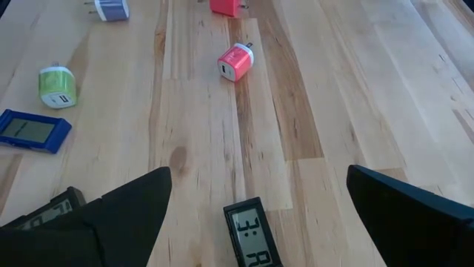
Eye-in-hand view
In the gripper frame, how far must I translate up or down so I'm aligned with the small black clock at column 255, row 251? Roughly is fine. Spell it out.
eleven centimetres down
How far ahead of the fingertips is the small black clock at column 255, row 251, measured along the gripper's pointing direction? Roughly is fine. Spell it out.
six centimetres
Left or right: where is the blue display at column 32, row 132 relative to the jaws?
left
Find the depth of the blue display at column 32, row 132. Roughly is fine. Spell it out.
twenty-four centimetres
